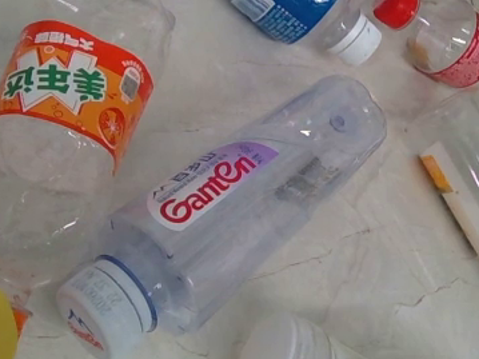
Query: If we want the gripper closer to the orange-labelled bottle at (66,98), do we nudge it right or left?
Result: Left
Query: Looking at this image, if the gripper moves 1 inch forward, will the fingertips stop short of the orange-labelled bottle at (66,98)? (Y/N)
Result: Y
